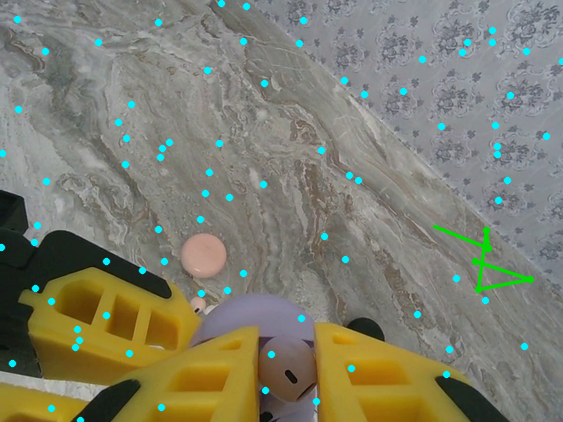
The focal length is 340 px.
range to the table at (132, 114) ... 437 mm
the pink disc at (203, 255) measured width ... 49 mm
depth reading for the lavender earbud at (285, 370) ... 84 mm
